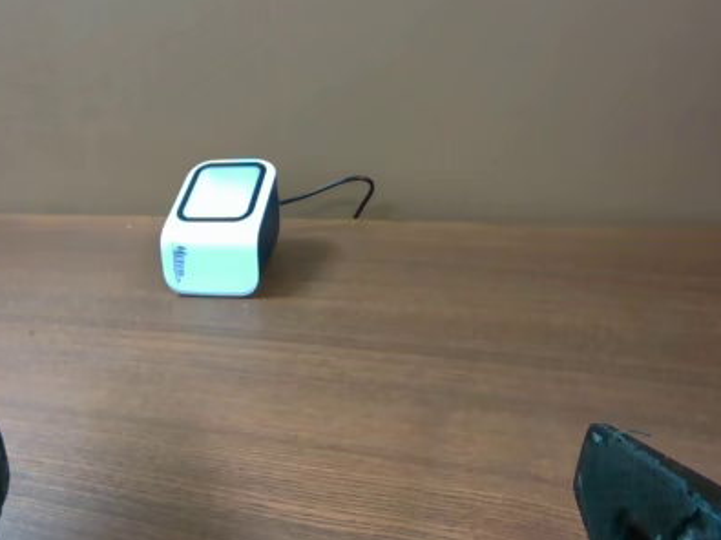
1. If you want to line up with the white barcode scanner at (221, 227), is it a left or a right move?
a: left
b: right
a
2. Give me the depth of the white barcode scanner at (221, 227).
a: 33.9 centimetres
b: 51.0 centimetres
b
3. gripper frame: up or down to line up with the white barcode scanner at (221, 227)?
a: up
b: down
b
